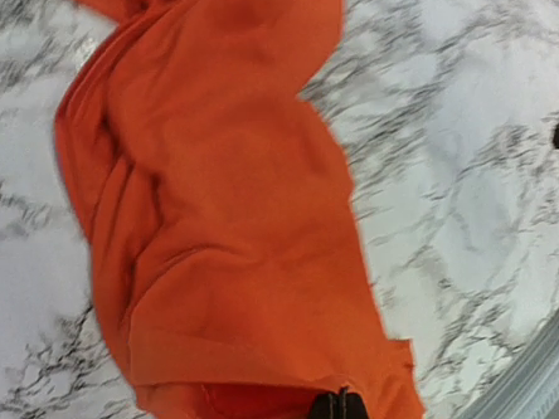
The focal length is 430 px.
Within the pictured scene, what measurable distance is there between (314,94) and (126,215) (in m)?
0.144

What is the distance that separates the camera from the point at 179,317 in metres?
0.189

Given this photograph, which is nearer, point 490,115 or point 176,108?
point 176,108

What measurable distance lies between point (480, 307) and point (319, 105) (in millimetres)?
227

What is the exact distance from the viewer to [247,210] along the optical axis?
0.668 ft

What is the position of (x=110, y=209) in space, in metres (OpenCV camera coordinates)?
(-0.081, 0.001, 0.193)

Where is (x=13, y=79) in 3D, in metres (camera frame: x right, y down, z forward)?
(-0.142, -0.065, 0.187)

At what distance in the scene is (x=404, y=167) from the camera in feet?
0.987

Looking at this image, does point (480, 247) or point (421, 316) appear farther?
point (480, 247)

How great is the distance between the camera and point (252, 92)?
21.1 cm

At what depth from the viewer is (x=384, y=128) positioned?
0.294m

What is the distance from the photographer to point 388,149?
29.5 centimetres

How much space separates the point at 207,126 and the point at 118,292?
91mm

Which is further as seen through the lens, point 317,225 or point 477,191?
point 477,191

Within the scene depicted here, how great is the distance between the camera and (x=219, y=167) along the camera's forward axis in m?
0.205

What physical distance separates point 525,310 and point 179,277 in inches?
13.97

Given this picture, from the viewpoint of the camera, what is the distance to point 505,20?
1.250ft

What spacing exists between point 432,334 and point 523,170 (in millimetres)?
199

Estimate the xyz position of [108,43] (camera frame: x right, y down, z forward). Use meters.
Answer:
(-0.088, -0.081, 0.191)

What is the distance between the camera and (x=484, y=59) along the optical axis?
1.166ft

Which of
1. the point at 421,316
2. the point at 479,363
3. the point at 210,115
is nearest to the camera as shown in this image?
the point at 210,115

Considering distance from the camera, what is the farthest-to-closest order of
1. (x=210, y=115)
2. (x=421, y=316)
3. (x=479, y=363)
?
(x=479, y=363) → (x=421, y=316) → (x=210, y=115)

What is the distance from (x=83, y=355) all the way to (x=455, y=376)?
0.940 feet
